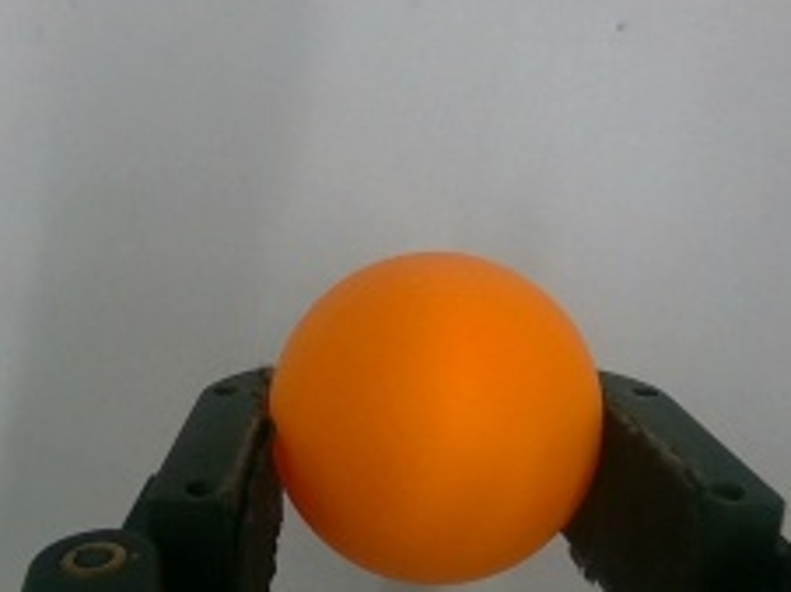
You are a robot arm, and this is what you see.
what depth is the orange ball at 435,397 at
Round it.
Answer: about 7 centimetres
Let's figure out how wide the orange ball at 435,397 is. Round it.
Answer: about 3 centimetres
